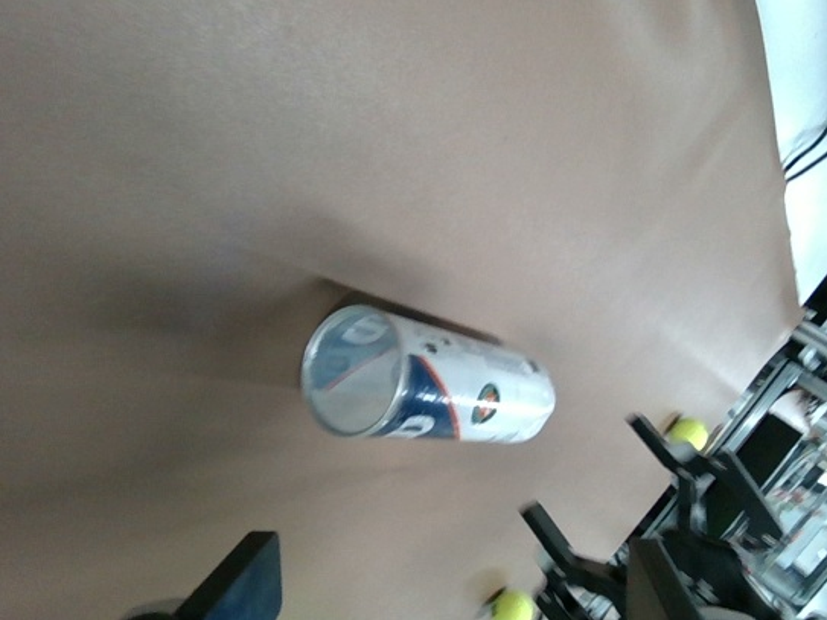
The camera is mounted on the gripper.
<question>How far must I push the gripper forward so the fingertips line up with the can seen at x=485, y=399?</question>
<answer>~23.4cm</answer>
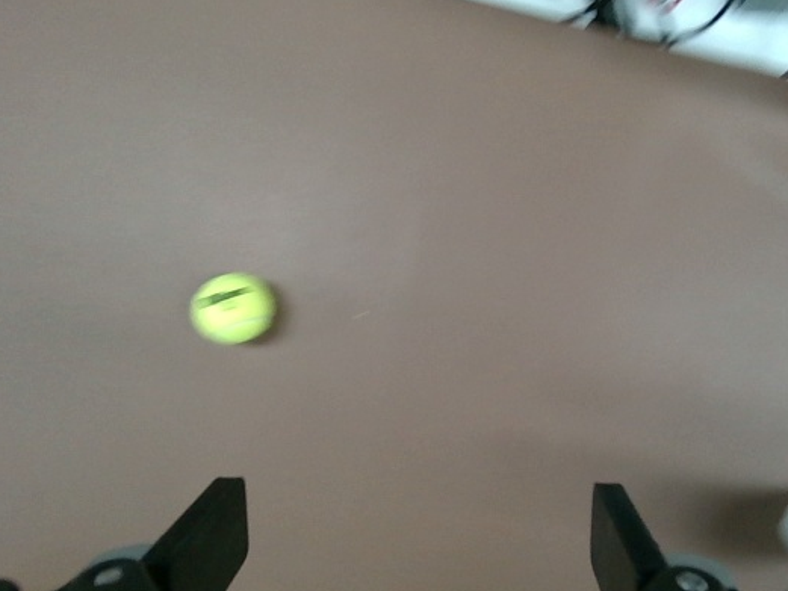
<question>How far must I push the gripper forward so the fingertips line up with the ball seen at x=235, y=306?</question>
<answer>~39.4cm</answer>
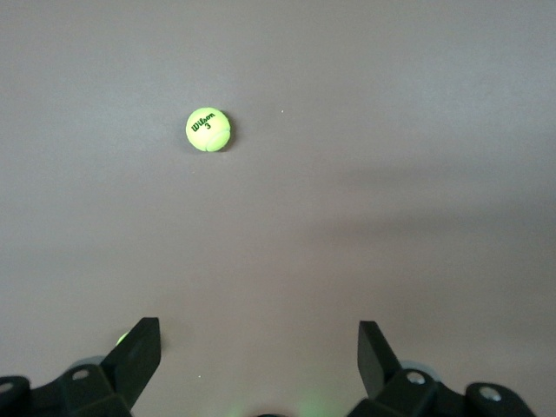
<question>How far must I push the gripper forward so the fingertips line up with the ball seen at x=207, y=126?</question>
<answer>~36.1cm</answer>
